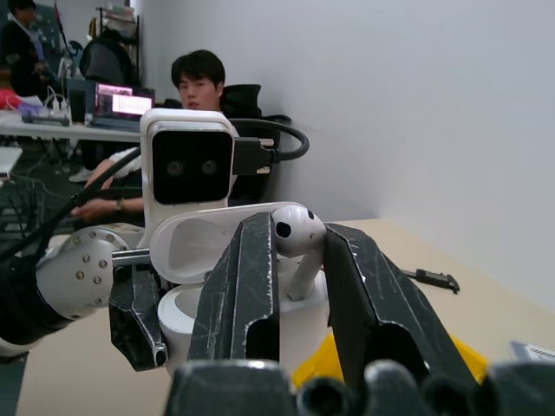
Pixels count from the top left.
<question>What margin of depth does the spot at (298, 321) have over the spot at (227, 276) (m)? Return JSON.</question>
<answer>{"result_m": 0.039}</answer>
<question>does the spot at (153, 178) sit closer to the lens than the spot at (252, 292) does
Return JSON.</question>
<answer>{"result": false}</answer>
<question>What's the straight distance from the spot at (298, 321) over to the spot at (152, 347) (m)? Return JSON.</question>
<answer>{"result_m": 0.047}</answer>
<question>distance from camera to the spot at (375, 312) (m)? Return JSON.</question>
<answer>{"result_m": 0.061}</answer>
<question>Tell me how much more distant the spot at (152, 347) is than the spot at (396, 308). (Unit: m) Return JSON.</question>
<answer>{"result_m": 0.045}</answer>
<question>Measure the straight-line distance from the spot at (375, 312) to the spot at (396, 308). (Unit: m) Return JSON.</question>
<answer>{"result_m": 0.004}</answer>
